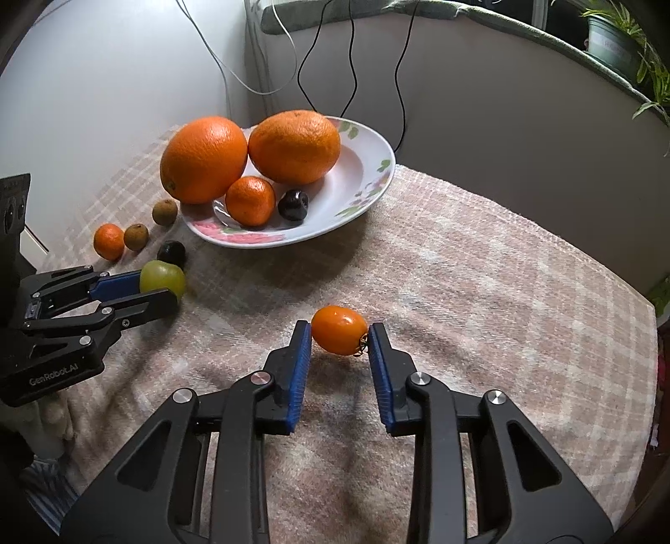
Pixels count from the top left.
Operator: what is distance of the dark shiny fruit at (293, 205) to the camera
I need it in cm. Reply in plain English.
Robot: The camera is 17.7 centimetres from the dark shiny fruit at (293, 205).
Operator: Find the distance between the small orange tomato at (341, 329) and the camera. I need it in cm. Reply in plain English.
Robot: Roughly 11.9 centimetres from the viewpoint.
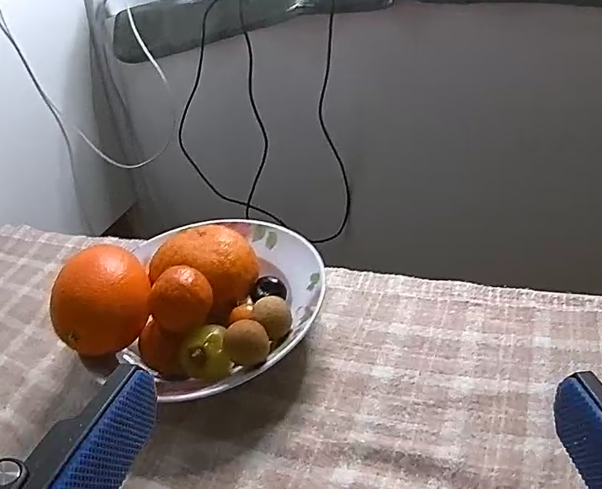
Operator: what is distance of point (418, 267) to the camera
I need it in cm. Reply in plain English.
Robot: The camera is 67.2 centimetres from point (418, 267).
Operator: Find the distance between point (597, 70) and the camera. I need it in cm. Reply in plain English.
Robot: Roughly 43.5 centimetres from the viewpoint.
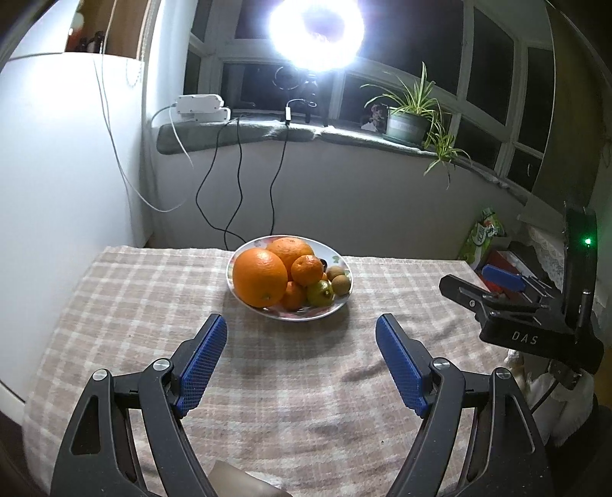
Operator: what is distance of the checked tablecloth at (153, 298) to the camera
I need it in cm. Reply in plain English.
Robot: The camera is 28.1 centimetres from the checked tablecloth at (153, 298).
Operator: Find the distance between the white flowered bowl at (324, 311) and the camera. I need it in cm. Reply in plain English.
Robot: Roughly 27.3 centimetres from the viewpoint.
